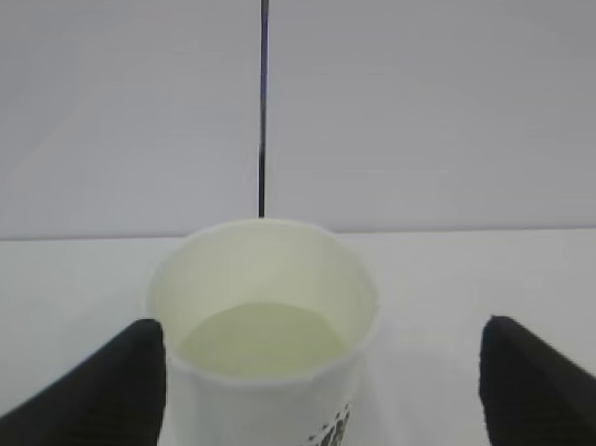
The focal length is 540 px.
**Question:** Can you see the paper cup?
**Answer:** yes

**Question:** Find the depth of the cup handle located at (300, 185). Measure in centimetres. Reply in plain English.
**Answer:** I can't see the cup handle here.

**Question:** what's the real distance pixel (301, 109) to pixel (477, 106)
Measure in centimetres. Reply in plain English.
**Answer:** Best guess: 13.1 cm.

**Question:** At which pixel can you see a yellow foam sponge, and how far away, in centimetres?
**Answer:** The camera can't see the yellow foam sponge from here.

